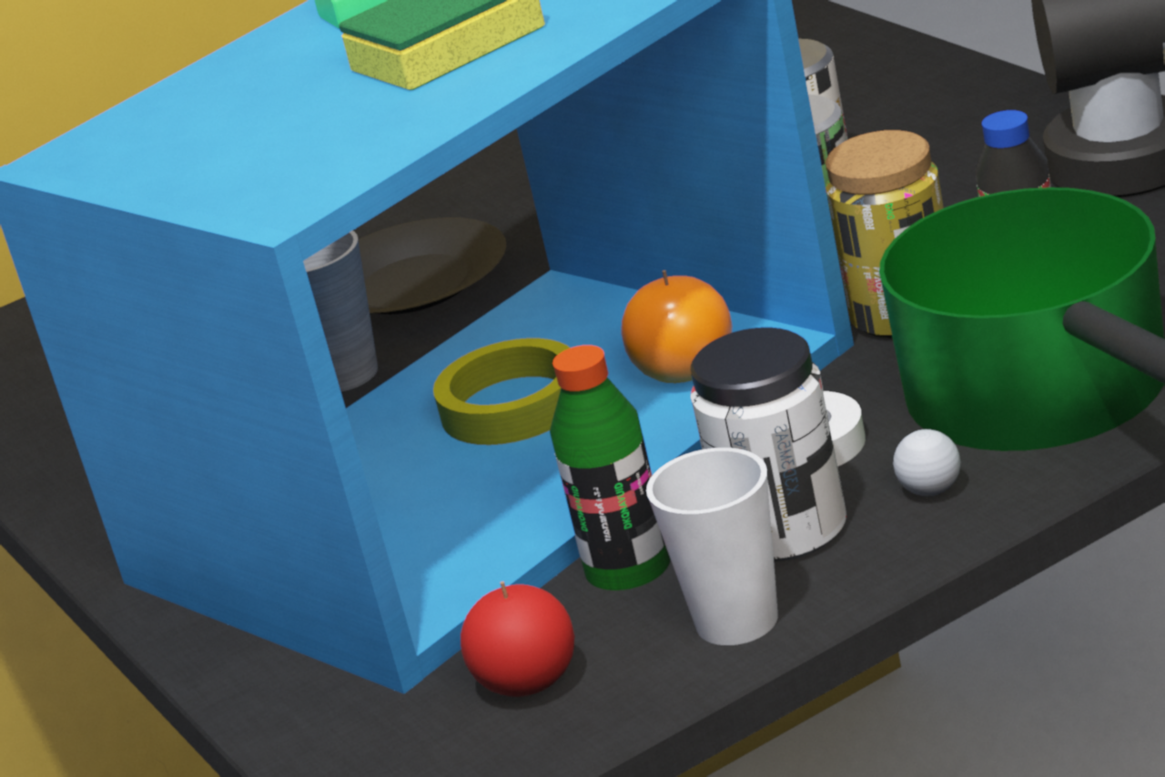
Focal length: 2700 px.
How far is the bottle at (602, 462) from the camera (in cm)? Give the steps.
Real size ~ 15.2 cm
Edge pixels: (575, 346), (633, 588)
Size in pixels = sqrt((633 - 575)**2 + (588 - 346)**2) = 249 px
Depth = focal length * real size / size in pixels = 2700 * 15.2 / 249 = 164.8 cm
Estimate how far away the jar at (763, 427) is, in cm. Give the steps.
Real size ~ 13.7 cm
Edge pixels: (744, 329), (790, 558)
Size in pixels = sqrt((790 - 744)**2 + (558 - 329)**2) = 234 px
Depth = focal length * real size / size in pixels = 2700 * 13.7 / 234 = 158.1 cm
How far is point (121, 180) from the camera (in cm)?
154.6
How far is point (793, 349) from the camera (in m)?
1.561
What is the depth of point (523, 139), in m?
1.912
